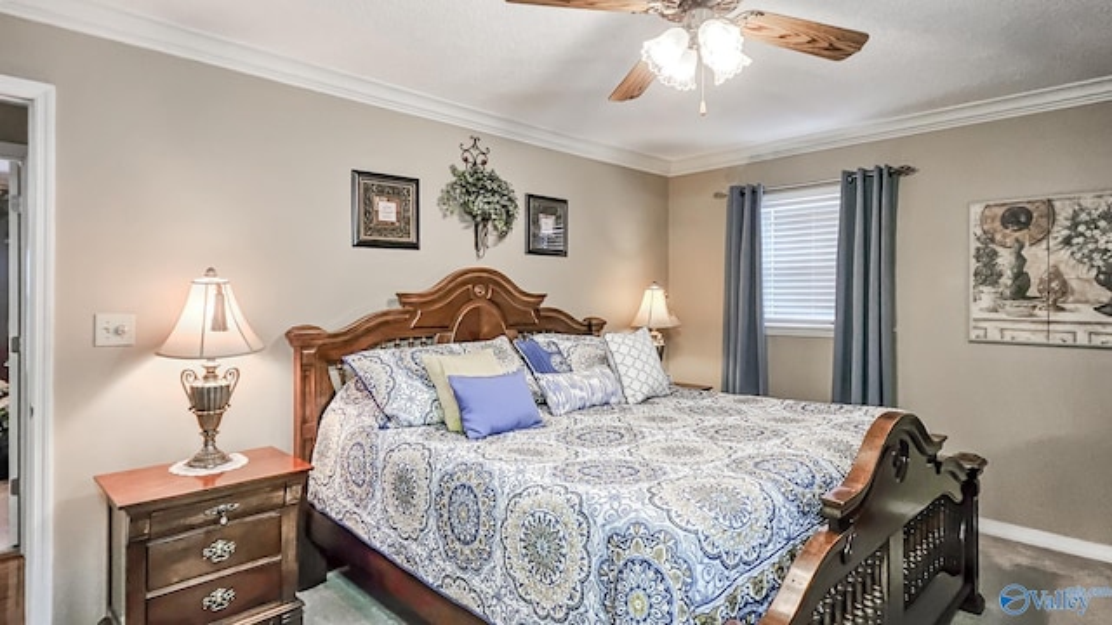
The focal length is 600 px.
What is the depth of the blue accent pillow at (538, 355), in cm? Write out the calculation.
Endpoints: (524, 337), (548, 373)
True size: about 24.2 cm
Size in pixels = sqrt((548 - 524)^2 + (373 - 337)^2) = 43 px
Distance from the camera = focal length * true size / size in pixels = 600 * 24.2 / 43 = 337.7 cm
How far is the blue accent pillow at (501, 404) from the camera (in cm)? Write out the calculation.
Endpoints: (458, 409), (532, 393)
True size: about 32.5 cm
Size in pixels = sqrt((532 - 458)^2 + (409 - 393)^2) = 76 px
Distance from the camera = focal length * true size / size in pixels = 600 * 32.5 / 76 = 256.6 cm
